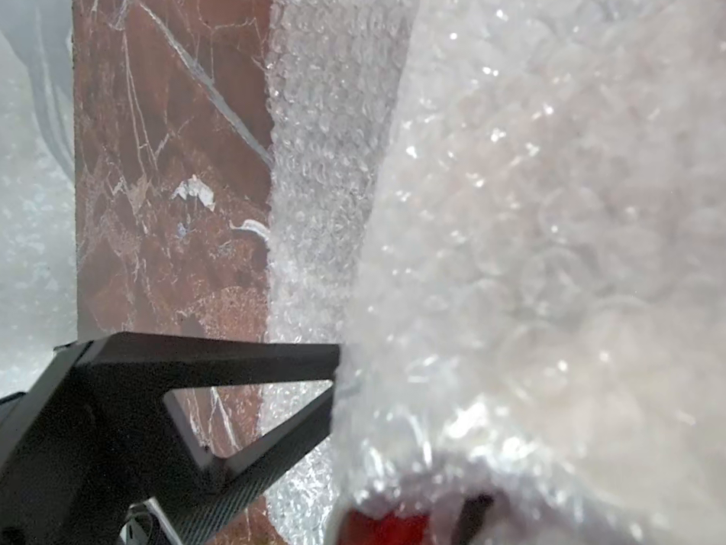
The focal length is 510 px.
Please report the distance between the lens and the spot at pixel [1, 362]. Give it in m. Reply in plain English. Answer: The distance between the lens and the spot at pixel [1, 362] is 0.603m.
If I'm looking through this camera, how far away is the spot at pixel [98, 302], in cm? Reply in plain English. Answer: The camera sees the spot at pixel [98, 302] at a depth of 49.6cm.
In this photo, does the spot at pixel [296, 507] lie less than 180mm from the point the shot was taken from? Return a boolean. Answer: false
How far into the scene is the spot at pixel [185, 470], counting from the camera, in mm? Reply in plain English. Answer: The range from the camera to the spot at pixel [185, 470] is 177mm.
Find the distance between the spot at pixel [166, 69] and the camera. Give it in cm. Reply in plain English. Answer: The depth of the spot at pixel [166, 69] is 33.7cm.
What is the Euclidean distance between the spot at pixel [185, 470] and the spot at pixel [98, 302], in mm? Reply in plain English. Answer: In the real scene, the spot at pixel [185, 470] and the spot at pixel [98, 302] are separated by 358mm, point to point.
